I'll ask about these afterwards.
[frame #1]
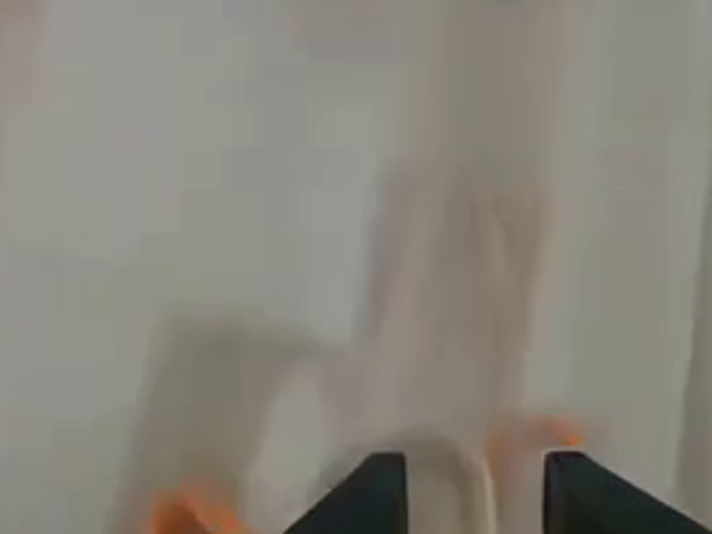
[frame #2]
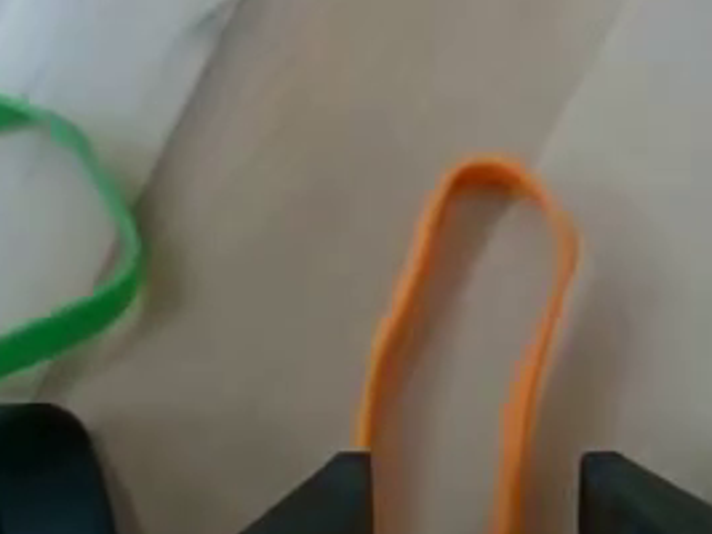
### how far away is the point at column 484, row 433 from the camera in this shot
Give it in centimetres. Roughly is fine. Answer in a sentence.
From the lens, the point at column 484, row 433 is about 12 cm away.

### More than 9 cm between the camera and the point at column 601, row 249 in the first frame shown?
Yes.

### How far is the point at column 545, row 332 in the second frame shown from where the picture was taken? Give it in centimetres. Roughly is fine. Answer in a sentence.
The point at column 545, row 332 in the second frame shown appears at a camera distance of 12 cm.

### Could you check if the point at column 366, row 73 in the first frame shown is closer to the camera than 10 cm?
No.

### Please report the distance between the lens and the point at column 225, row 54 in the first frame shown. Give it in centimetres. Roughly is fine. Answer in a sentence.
The distance between the lens and the point at column 225, row 54 in the first frame shown is 22 cm.

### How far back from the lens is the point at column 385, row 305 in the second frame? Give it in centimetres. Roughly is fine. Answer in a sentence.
The point at column 385, row 305 in the second frame sits 12 cm from the camera.

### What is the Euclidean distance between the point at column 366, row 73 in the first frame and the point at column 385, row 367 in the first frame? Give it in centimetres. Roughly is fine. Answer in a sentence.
Measured in 3D, the distance from the point at column 366, row 73 in the first frame to the point at column 385, row 367 in the first frame is 8 cm.

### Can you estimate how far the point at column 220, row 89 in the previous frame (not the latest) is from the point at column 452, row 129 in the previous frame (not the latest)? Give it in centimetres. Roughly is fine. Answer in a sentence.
A straight line from the point at column 452, row 129 in the previous frame (not the latest) to the point at column 220, row 89 in the previous frame (not the latest) would be 6 cm long.

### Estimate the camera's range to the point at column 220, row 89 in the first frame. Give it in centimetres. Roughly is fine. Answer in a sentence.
Relative to the camera, the point at column 220, row 89 in the first frame sits at a depth of 22 cm.

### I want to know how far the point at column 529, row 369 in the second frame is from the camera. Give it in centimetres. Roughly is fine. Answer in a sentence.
By my estimate, the point at column 529, row 369 in the second frame is 12 cm from the camera.

